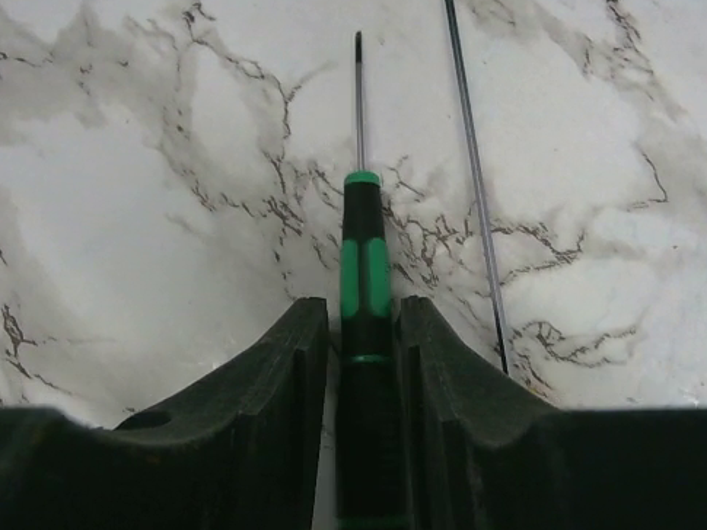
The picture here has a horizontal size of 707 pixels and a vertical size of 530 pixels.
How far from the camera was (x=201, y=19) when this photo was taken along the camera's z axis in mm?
186

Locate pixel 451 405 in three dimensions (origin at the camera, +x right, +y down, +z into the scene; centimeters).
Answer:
(1.3, 1.9, 7.9)

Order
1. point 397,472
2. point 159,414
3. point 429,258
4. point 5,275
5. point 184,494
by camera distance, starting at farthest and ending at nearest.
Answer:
point 5,275 > point 429,258 > point 397,472 > point 159,414 > point 184,494

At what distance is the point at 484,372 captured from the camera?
9.3 cm

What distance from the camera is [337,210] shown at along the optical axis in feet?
0.54

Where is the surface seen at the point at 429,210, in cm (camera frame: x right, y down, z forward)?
(2.1, -1.5, 15.8)

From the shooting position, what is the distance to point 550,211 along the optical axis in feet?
0.49

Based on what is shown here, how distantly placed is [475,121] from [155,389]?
0.12 metres

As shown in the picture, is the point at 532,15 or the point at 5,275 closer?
the point at 532,15

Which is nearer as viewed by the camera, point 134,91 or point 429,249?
point 429,249

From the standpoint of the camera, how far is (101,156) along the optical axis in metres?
0.18

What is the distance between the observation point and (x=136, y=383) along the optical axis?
16.9 cm

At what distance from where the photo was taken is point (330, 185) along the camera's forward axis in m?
0.17

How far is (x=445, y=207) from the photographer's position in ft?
0.52

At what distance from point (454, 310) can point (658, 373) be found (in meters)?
0.05

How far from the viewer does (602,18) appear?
156 millimetres

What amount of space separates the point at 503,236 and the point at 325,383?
0.198ft

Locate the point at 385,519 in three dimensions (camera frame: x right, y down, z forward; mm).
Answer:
(7, 58, 132)

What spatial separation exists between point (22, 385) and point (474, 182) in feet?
0.48

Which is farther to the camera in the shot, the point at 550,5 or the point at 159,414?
the point at 550,5

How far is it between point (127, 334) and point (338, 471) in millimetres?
76

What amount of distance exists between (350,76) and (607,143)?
0.08 metres

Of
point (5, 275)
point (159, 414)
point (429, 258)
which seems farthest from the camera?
point (5, 275)
